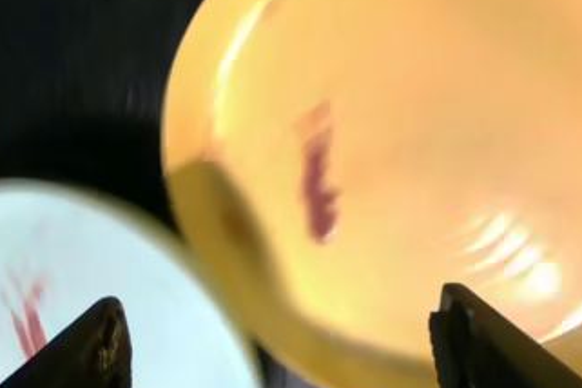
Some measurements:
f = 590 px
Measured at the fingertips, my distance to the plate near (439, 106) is 13.4 centimetres.
